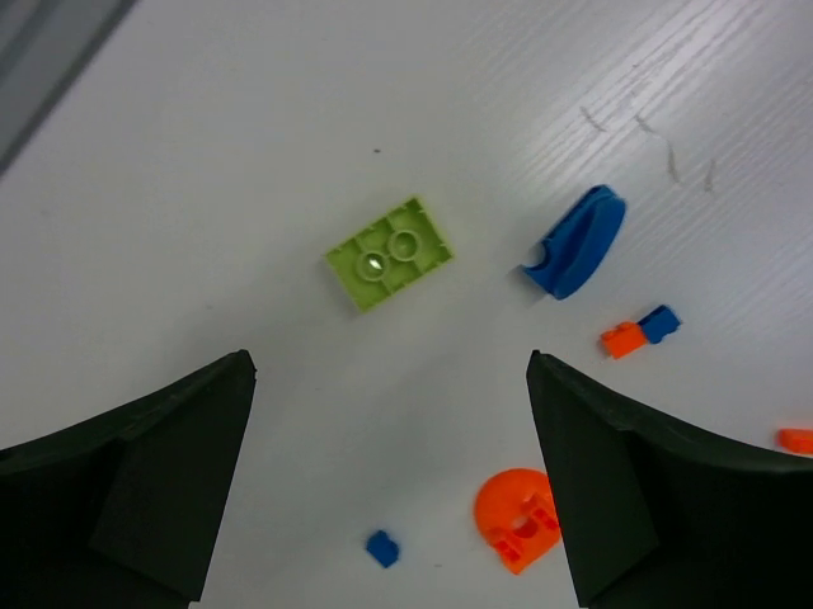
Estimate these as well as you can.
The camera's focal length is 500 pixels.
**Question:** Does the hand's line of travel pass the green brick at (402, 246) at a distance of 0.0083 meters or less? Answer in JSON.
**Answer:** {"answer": false}

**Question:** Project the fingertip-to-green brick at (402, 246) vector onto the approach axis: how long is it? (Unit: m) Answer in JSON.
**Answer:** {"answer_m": 0.072}

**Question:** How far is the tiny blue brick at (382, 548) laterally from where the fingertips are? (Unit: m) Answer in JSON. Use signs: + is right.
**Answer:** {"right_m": -0.008}

